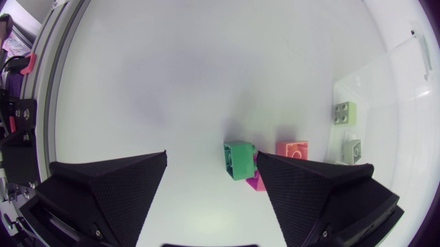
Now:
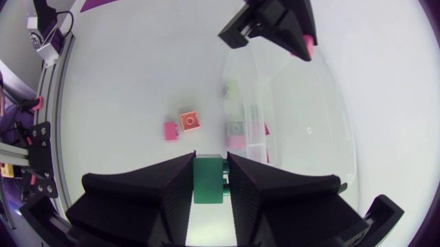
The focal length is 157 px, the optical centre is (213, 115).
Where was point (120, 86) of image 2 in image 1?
[175, 53]
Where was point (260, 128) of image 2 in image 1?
moved
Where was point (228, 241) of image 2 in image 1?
out of view
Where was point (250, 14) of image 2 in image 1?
moved
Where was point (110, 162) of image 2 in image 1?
hidden
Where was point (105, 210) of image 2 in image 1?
on the gripper
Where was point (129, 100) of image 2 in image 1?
[190, 86]
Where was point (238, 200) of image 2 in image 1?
on the gripper
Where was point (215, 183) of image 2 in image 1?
moved
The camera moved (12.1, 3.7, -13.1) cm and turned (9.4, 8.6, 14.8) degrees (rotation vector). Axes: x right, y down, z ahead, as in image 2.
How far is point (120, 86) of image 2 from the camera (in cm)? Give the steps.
Match in image 1: (175, 53)
Lens distortion: too large to triangulate
Depth by eye ≈ 29.0 cm
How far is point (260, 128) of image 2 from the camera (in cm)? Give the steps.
Match in image 1: it moved, so can't triangulate
Depth by eye ≈ 13.4 cm
